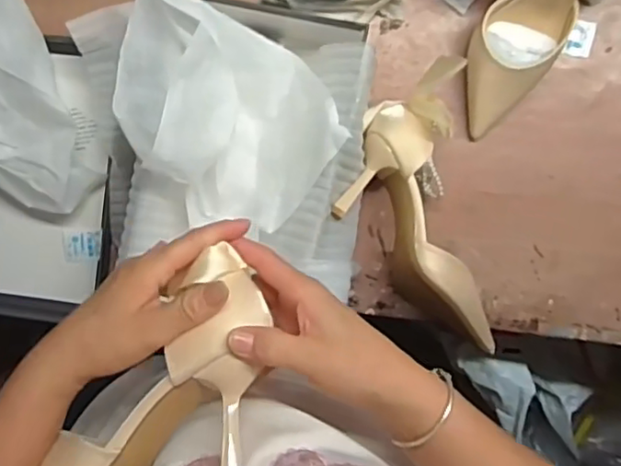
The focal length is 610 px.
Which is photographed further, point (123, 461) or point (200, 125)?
point (200, 125)

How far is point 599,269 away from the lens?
67.5cm

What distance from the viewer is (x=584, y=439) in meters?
1.031

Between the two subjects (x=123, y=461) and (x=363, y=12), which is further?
(x=363, y=12)

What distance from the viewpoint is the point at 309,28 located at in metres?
0.629

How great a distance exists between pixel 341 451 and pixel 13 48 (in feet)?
1.532

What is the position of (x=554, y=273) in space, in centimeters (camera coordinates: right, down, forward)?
(24.3, 4.0, 67.3)

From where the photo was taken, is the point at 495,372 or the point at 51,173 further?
the point at 495,372

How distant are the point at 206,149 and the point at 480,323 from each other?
314 mm

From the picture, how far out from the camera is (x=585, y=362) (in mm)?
921

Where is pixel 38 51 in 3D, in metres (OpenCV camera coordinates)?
(-0.276, -0.185, 0.580)

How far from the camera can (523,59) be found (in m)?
0.611

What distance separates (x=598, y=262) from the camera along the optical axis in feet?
2.214

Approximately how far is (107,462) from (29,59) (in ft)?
1.317

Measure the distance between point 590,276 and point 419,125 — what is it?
0.239 metres

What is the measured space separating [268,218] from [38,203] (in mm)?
249

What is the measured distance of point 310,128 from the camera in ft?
1.876

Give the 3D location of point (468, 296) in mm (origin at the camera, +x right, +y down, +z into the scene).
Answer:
(147, 59, 616)

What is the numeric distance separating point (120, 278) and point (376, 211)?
339 mm

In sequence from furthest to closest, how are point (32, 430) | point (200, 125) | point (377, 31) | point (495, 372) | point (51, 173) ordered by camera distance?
point (495, 372), point (377, 31), point (51, 173), point (200, 125), point (32, 430)

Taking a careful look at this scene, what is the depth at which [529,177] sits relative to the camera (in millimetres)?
662

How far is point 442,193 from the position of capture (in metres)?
0.636

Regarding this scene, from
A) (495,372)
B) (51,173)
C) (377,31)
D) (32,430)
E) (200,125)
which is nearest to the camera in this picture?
(32,430)
